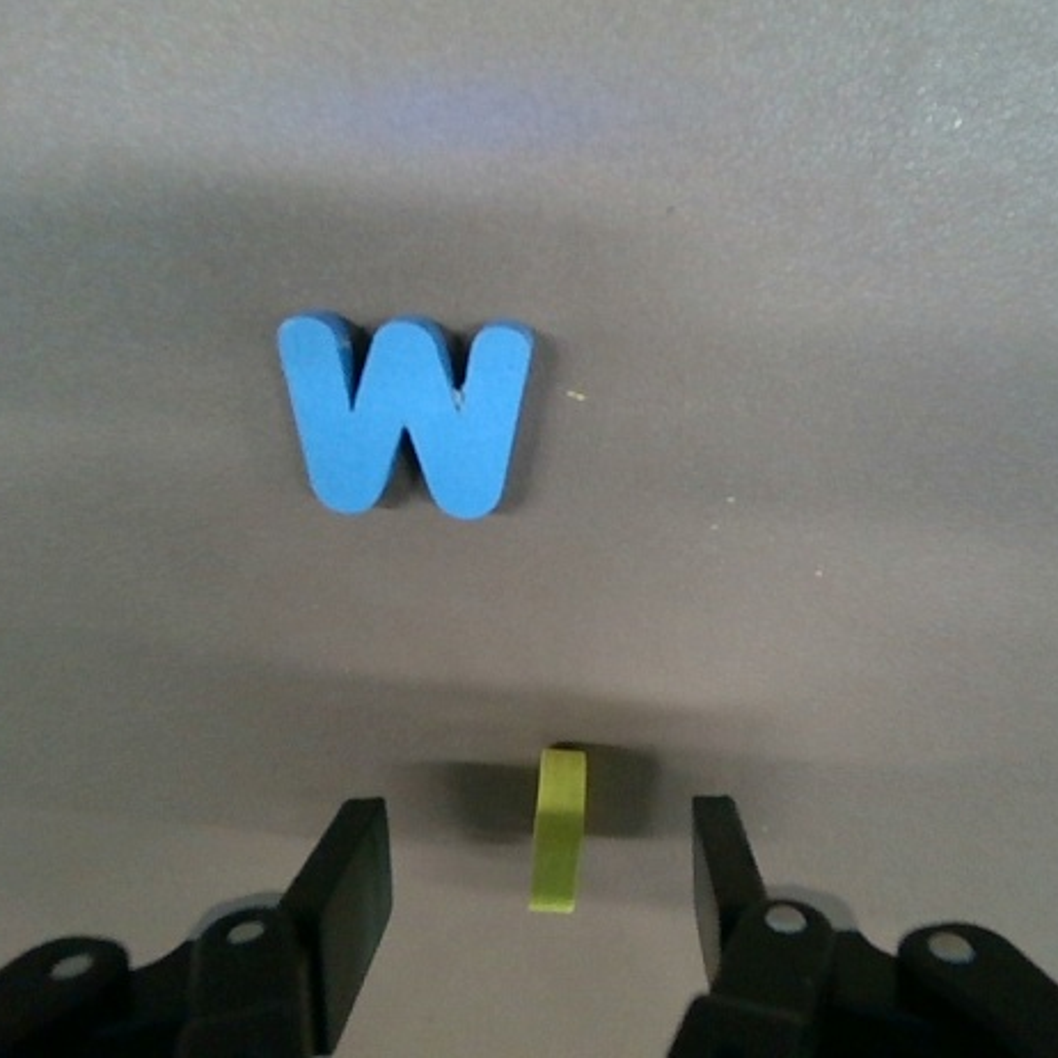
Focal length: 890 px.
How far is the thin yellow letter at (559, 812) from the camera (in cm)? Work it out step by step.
Real span: about 2.8 cm
Edge pixels: (553, 912), (564, 750)
Apparent span = sqrt((564 - 553)^2 + (912 - 750)^2) = 162 px
Distance = focal length * real span / apparent span = 890 * 2.8 / 162 = 15.4 cm
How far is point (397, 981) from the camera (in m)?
0.188
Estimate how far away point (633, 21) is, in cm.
12.7
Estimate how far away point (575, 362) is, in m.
0.144
